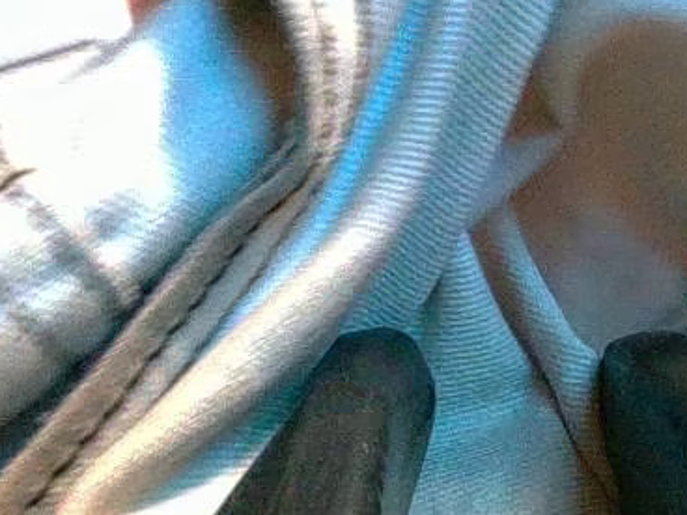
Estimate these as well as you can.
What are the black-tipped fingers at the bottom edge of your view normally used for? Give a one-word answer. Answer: Gripping
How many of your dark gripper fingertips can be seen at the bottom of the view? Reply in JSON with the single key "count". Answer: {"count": 2}
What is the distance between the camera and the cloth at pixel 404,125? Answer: approx. 74 mm
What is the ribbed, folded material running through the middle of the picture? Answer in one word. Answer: Fabric
